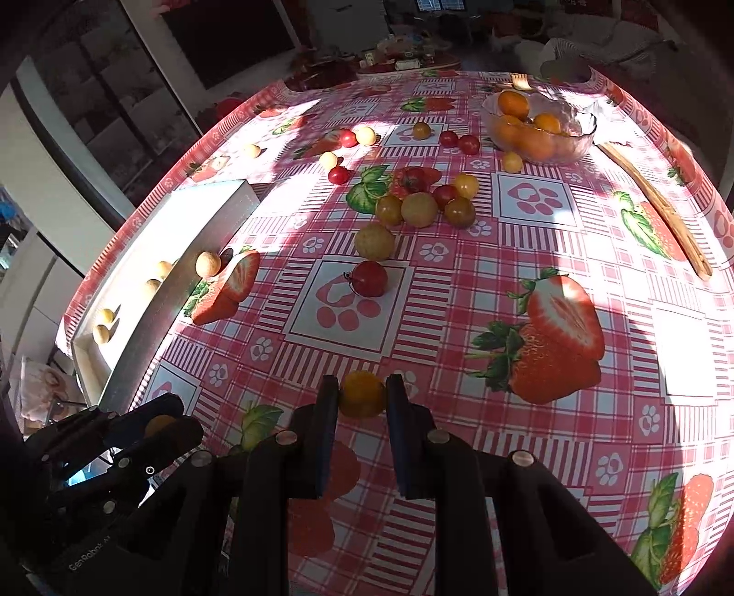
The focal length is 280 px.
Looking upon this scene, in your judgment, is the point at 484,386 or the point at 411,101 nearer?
the point at 484,386

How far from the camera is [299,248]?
225mm

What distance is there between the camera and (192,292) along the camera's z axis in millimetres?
241

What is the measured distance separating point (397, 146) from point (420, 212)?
0.149m

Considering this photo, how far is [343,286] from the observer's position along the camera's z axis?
0.190 meters

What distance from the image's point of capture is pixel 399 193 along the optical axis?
0.748 ft

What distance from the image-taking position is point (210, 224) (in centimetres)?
23.9

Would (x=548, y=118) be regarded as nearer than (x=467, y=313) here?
No

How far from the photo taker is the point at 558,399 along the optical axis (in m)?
0.113

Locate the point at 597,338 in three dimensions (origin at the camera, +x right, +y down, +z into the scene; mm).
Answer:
(138, 14, 120)

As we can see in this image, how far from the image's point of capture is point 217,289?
23.2 centimetres

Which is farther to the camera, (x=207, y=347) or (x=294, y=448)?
(x=207, y=347)

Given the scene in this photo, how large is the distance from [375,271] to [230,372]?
0.398 ft

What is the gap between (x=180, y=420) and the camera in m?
0.115

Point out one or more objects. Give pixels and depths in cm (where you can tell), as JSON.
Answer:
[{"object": "single red tomato", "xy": [368, 278], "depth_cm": 16.7}, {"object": "small orange fruit", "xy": [363, 395], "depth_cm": 11.4}, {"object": "glass bowl", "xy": [583, 138]}, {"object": "long wooden stick", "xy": [661, 211]}]

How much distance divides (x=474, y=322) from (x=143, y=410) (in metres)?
0.200

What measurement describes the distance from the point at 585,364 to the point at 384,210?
0.169 m

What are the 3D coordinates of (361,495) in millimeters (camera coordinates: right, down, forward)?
(1, 90, 119)
